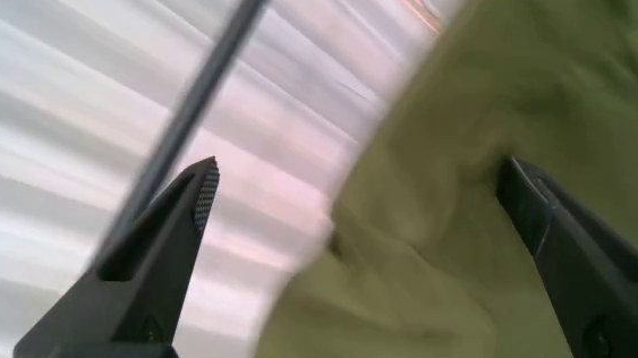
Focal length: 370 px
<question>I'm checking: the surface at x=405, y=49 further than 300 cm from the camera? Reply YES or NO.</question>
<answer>NO.</answer>
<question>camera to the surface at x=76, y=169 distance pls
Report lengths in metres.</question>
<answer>Relative to the camera, the surface at x=76, y=169 sits at a depth of 0.856 m.</answer>
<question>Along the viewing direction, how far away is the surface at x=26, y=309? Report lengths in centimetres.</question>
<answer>Relative to the camera, the surface at x=26, y=309 sits at a depth of 84.6 cm.</answer>
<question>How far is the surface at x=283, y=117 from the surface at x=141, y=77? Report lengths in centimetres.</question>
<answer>The distance separating the surface at x=283, y=117 and the surface at x=141, y=77 is roughly 39.4 cm.</answer>
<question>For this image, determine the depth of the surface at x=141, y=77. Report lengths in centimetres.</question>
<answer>Looking through the camera, the surface at x=141, y=77 is about 90.1 cm away.</answer>
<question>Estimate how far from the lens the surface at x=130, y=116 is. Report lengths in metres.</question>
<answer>The surface at x=130, y=116 lies at roughly 0.899 m from the camera.</answer>
